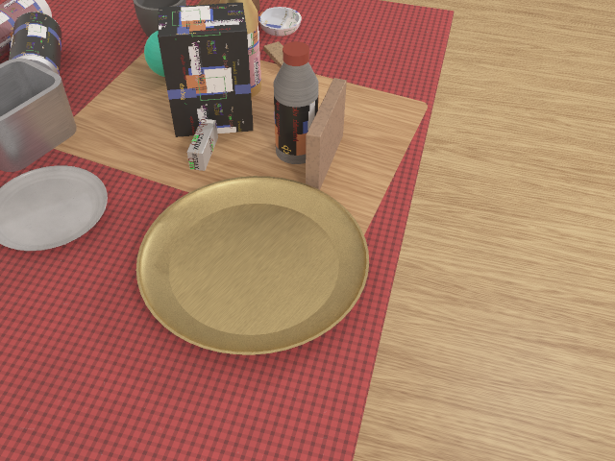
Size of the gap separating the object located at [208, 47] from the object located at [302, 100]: 0.042 m
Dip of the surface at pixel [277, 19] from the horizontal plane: 2 degrees
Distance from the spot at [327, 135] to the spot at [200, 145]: 0.159 m
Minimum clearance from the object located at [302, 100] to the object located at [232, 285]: 0.047 m
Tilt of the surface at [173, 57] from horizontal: 90 degrees
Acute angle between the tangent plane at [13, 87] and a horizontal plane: 90 degrees
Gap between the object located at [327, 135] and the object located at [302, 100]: 0.007 m
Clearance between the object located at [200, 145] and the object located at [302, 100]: 0.078 m
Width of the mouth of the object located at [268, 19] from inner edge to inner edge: 0.061 m
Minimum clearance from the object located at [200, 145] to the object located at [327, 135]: 0.129 m
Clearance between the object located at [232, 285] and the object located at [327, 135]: 0.007 m
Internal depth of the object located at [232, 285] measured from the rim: 0.015 m
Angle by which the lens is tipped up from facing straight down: 42 degrees
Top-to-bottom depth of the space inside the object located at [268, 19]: 0.011 m
